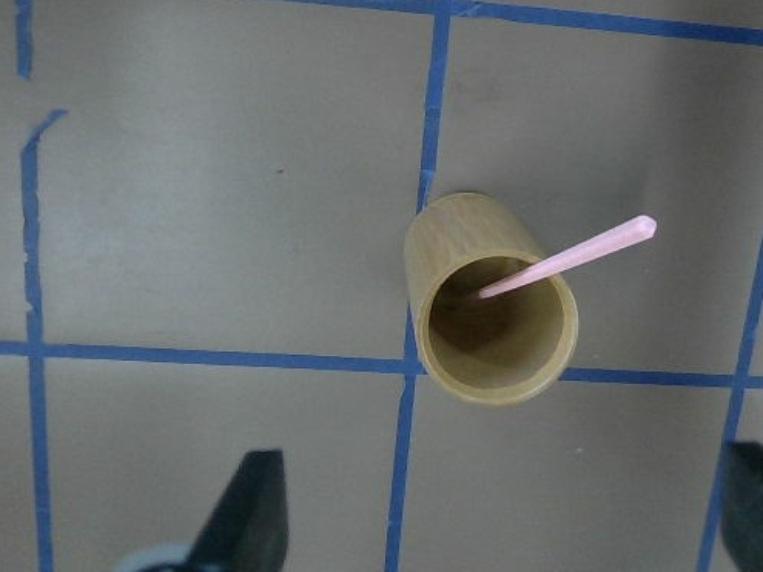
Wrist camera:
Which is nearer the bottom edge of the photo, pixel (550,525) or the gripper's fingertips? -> Pixel (550,525).
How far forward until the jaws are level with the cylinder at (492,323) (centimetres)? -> Approx. 27.3 centimetres.
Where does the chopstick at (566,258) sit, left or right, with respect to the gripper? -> Right.
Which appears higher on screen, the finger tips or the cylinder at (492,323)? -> The cylinder at (492,323).
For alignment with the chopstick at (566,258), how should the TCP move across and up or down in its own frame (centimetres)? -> Right: 4.0 centimetres, then up: 2.0 centimetres.
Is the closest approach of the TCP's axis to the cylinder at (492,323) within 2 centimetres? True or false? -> False.
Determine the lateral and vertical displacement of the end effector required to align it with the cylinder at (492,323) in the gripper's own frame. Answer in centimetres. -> Right: 1.6 centimetres, then down: 4.1 centimetres.
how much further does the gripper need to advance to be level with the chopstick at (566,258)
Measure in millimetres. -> Approx. 153 millimetres.
